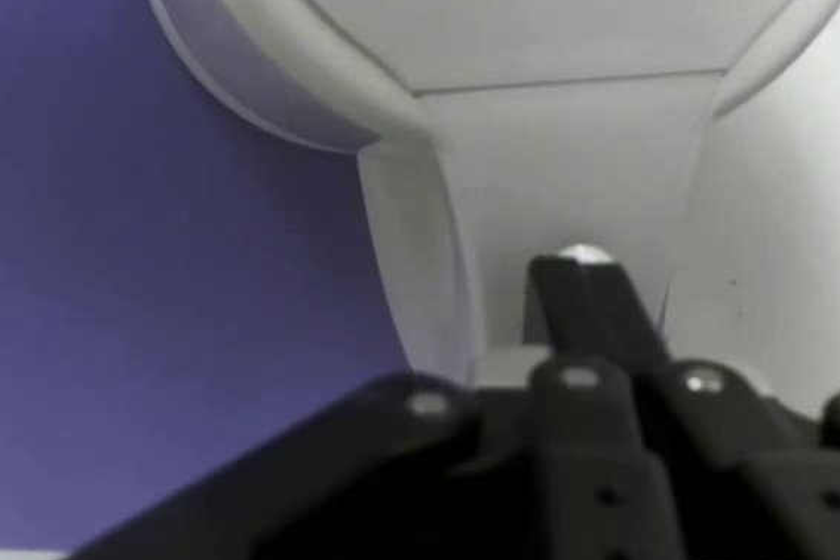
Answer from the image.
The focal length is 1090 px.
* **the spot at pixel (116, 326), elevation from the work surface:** 0 millimetres.
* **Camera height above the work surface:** 341 millimetres.
